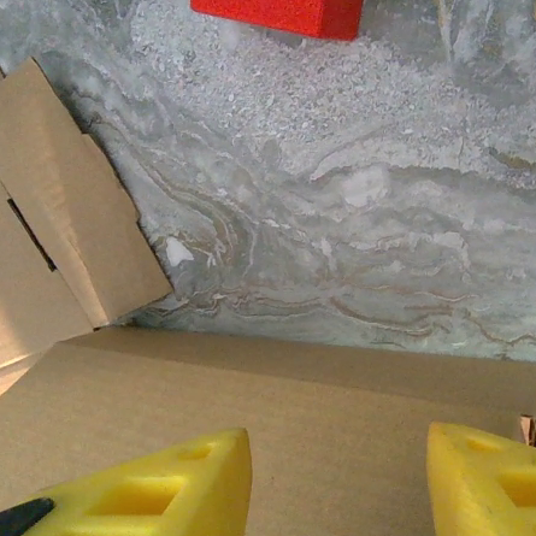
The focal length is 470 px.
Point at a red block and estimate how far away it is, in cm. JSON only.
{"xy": [323, 10], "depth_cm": 15.8}
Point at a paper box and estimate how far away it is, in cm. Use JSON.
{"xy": [336, 419], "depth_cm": 17.0}
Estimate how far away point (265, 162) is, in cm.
22.6
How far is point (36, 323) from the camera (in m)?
0.395
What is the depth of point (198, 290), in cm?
28.4
